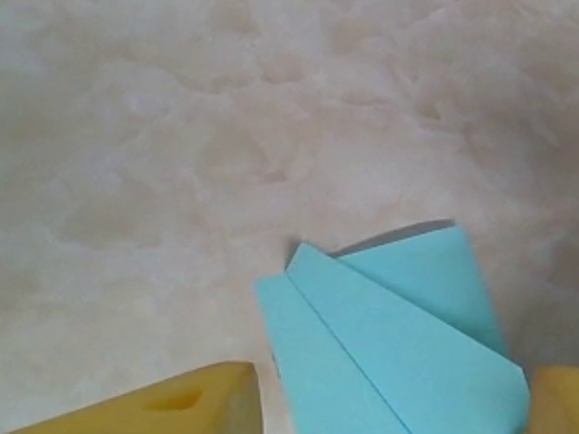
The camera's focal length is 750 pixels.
Along the camera's viewing axis, the paper plane at <402, 372> is 29cm out.
In terms of distance to the camera, between point <363, 429> and point <476, 250> the larger belongs to point <476, 250>.
The estimated distance from point <476, 250> to the paper plane at <402, 372> is 7cm.
